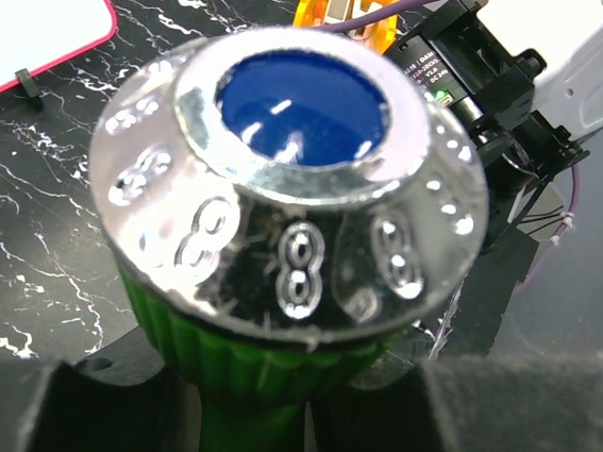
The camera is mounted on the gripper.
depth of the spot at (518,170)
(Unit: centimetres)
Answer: 52.8 centimetres.
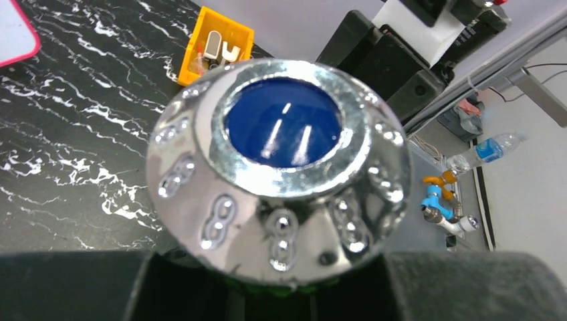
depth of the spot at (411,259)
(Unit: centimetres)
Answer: 4.1 centimetres.
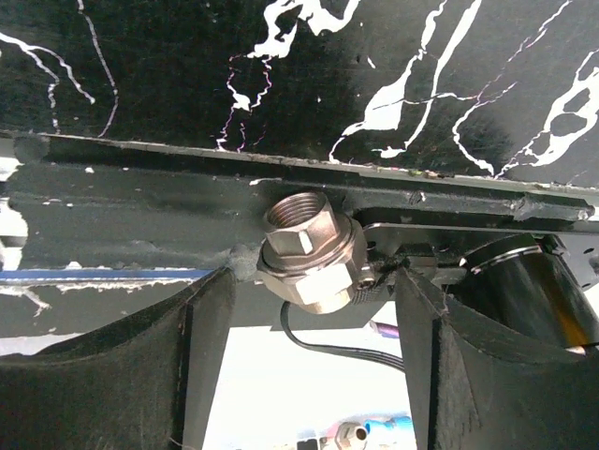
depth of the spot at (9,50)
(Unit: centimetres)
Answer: 10.2 centimetres.
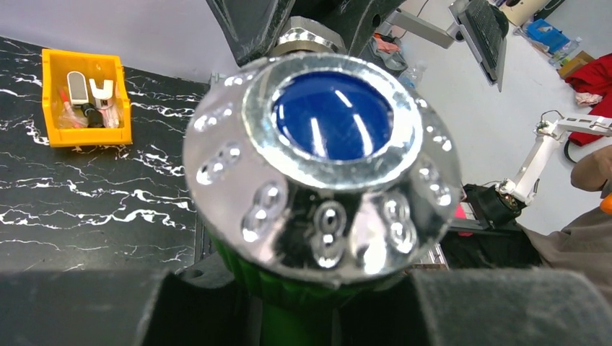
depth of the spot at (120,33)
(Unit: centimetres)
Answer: 68.1 centimetres.
